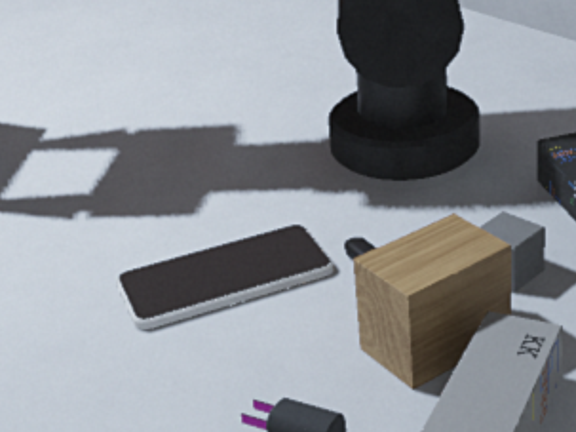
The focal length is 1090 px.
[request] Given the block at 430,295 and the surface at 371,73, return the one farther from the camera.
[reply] surface at 371,73
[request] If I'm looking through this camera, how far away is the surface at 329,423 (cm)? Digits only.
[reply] 60
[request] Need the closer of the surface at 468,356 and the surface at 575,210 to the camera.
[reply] surface at 468,356
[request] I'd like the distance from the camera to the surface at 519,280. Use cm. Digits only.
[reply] 72
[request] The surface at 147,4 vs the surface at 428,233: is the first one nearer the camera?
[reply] no
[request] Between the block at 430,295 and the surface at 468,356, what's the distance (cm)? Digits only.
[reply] 4
